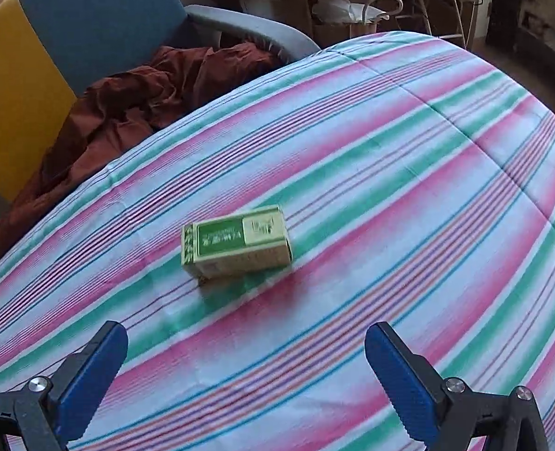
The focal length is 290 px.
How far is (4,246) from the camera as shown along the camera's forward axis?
9.88 inches

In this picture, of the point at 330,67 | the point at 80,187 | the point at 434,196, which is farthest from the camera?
the point at 330,67

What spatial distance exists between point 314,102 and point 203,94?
22.7 cm

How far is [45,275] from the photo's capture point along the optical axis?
21.9 centimetres

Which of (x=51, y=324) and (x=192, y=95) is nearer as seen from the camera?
(x=51, y=324)

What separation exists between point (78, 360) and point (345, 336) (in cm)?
14.8

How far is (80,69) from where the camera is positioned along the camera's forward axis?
526mm

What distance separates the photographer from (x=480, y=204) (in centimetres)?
19.9

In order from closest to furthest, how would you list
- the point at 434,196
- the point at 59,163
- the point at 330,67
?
1. the point at 434,196
2. the point at 330,67
3. the point at 59,163

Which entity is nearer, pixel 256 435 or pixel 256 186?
pixel 256 435

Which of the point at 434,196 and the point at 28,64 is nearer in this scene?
the point at 434,196

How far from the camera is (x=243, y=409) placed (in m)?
0.150

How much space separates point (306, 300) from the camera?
18.3cm

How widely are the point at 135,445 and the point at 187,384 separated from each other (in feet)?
0.216

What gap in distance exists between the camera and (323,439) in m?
0.134

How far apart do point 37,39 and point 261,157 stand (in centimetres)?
71.8

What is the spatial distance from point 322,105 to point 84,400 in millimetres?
304

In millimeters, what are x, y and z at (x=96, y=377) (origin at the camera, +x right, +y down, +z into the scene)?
(-58, 49, 70)

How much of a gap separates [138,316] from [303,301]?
0.404 ft

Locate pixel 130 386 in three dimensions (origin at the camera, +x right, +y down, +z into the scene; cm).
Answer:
(-10.3, 11.5, 16.2)

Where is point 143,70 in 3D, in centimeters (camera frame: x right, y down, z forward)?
(-22.0, -27.0, 40.1)

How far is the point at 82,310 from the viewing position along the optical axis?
0.645ft

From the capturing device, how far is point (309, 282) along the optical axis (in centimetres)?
18.9
